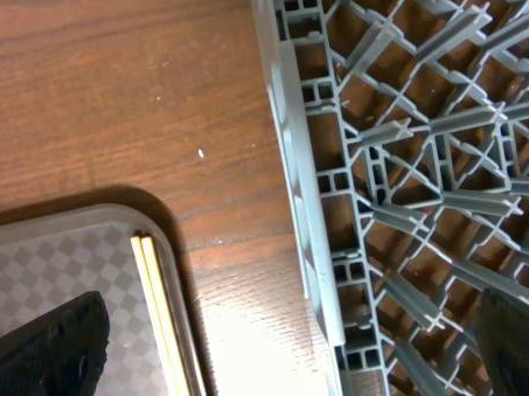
the grey rack @ (510, 154) camera distance: 28.1 cm
lateral move to align with the grey rack @ (510, 154): 16.9 cm to the right
